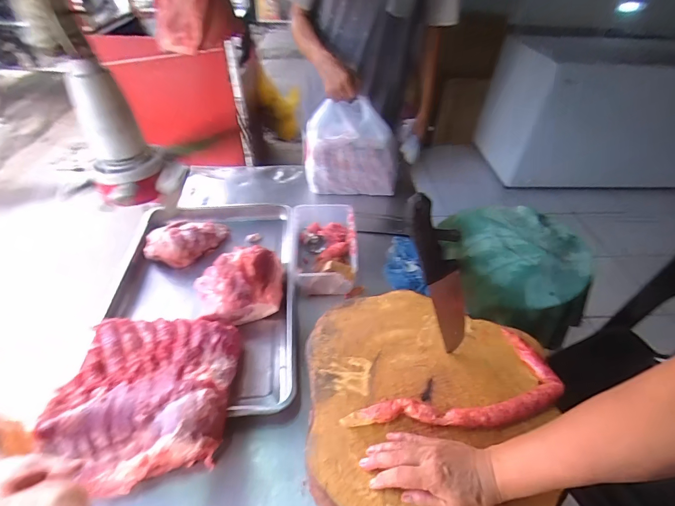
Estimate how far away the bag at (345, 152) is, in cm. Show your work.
Opposite edges: (359, 96), (359, 194)
True span parallel to the image plane: about 30.1 cm
Apparent span = 194 - 96 = 98 px
Focal length: about 360 px
Distance from the camera = focal length * true span / apparent span = 360 * 30.1 / 98 = 110.6 cm
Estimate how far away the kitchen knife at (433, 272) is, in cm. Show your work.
Opposite edges: (416, 193), (462, 341)
True span parallel to the image plane: about 22.1 cm
Apparent span = sqrt((462 - 416)^2 + (341 - 193)^2) = 155 px
Distance from the camera = focal length * true span / apparent span = 360 * 22.1 / 155 = 51.3 cm
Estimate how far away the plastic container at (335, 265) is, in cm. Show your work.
Opposite edges: (325, 204), (325, 295)
True span parallel to the image plane: about 22.1 cm
Apparent span = 295 - 204 = 91 px
Distance from the camera = focal length * true span / apparent span = 360 * 22.1 / 91 = 87.4 cm
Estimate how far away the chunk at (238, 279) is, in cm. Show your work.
Opposite edges: (193, 285), (283, 285)
True span parallel to the image plane: about 19.2 cm
Apparent span = 283 - 193 = 90 px
Distance from the camera = focal length * true span / apparent span = 360 * 19.2 / 90 = 76.8 cm
